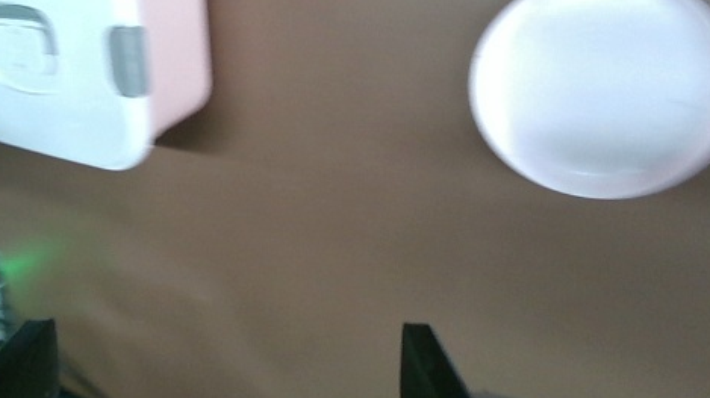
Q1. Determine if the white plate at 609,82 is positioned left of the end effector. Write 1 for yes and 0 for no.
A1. 0

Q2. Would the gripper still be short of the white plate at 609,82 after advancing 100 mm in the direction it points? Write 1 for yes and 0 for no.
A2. 1

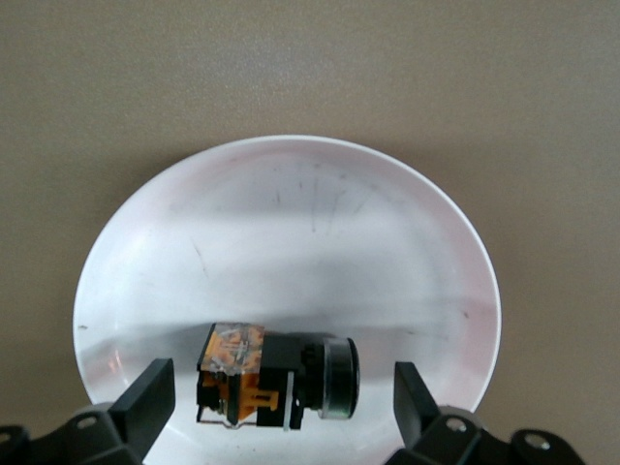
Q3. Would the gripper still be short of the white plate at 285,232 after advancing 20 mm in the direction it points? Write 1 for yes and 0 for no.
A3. 0

